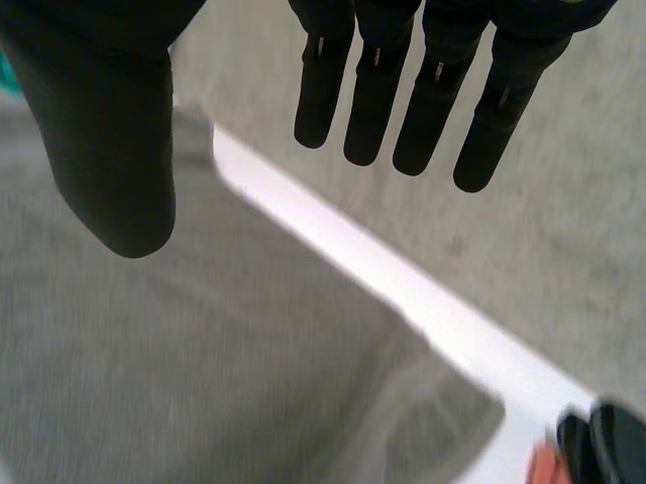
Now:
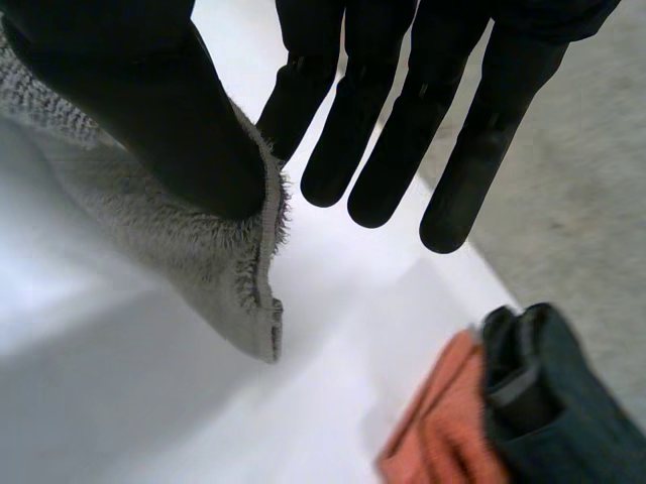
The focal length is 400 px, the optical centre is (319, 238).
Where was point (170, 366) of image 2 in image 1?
out of view
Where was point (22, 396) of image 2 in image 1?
out of view
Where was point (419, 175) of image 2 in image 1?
[450, 290]
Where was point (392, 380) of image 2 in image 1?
out of view
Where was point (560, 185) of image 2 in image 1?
[579, 269]
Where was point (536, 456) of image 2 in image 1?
out of view
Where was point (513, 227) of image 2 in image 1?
[552, 316]
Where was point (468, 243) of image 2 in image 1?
[517, 340]
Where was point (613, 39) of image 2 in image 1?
[570, 147]
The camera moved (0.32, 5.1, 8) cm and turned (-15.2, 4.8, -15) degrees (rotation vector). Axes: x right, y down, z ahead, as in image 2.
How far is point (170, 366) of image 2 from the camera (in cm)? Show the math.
In image 1: out of view, so can't triangulate
Estimated depth: about 18.9 cm
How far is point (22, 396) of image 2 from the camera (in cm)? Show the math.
In image 1: out of view, so can't triangulate
Estimated depth: about 14.8 cm
